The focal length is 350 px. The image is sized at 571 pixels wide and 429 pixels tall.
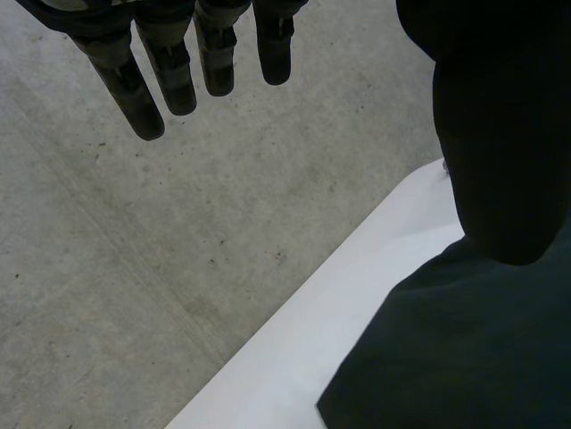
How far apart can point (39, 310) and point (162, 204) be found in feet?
0.787

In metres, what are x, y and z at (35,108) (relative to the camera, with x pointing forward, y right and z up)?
(0.556, -0.403, 0.175)

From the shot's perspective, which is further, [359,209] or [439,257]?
[359,209]

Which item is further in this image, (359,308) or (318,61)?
(318,61)

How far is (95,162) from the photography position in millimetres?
581

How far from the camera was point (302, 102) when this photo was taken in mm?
804

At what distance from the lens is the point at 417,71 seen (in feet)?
3.352

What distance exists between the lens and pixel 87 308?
532 millimetres

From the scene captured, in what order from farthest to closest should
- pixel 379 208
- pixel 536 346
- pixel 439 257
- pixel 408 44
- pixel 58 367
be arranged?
pixel 408 44 > pixel 379 208 > pixel 58 367 > pixel 439 257 > pixel 536 346

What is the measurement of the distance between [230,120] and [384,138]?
41.0cm

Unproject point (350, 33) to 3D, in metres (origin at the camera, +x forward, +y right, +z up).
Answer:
(0.926, 0.170, 0.489)

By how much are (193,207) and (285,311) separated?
25.2 cm

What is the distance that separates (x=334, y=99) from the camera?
0.851 meters

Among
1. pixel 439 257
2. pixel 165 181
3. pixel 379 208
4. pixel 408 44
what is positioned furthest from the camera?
pixel 408 44

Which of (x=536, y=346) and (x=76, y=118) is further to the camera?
(x=76, y=118)

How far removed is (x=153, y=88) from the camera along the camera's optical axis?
649 millimetres

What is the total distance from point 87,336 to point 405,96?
0.931 metres

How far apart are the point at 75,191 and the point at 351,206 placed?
1.801ft

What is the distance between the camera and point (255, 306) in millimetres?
655

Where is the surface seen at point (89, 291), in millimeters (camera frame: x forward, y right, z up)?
(538, -305, -115)

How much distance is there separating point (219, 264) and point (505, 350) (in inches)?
18.86

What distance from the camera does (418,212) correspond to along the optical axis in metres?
0.614

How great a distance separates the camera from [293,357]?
459 millimetres
